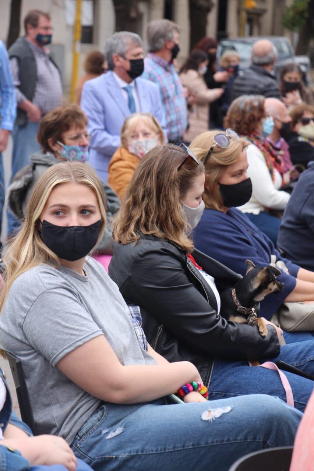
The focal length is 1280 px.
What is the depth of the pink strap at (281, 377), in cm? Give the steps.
Opposite edges: (249, 362), (294, 406)
Actual size ~ 26.1 cm
Apparent size = sqrt((294 - 249)**2 + (406 - 362)**2) = 63 px
Distance = focal length * actual size / apparent size = 1280 * 26.1 / 63 = 530.3 cm
